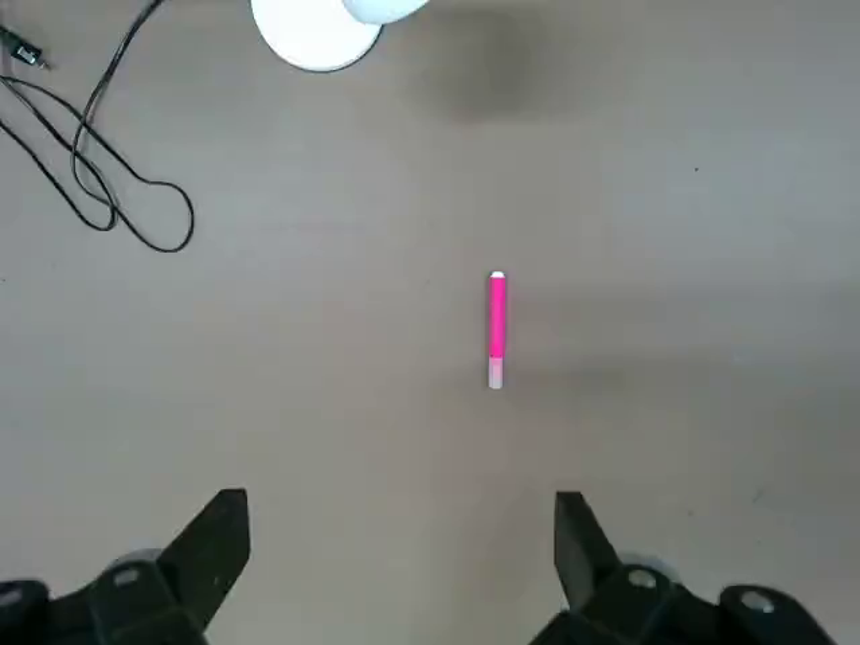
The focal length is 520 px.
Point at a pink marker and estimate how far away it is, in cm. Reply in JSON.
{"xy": [497, 278], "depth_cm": 57.9}
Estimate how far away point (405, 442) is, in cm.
61.9
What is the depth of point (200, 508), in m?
0.63
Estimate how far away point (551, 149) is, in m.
0.57
